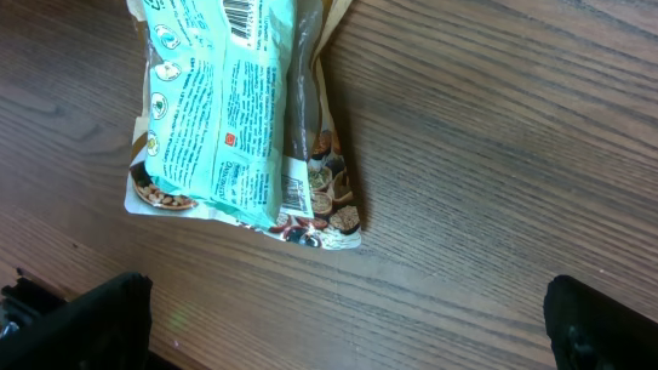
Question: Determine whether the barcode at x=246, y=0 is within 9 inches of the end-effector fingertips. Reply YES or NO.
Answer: YES

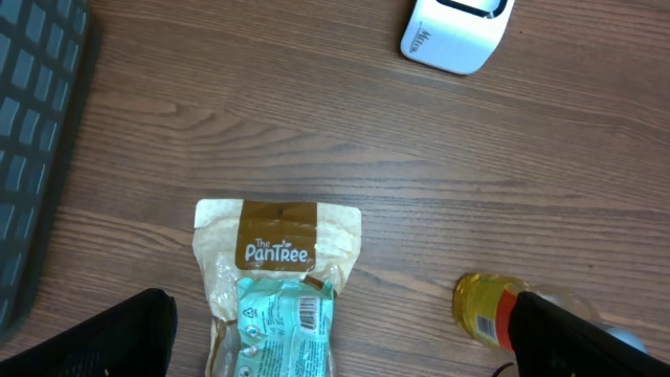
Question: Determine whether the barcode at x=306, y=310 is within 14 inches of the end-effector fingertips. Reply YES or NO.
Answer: YES

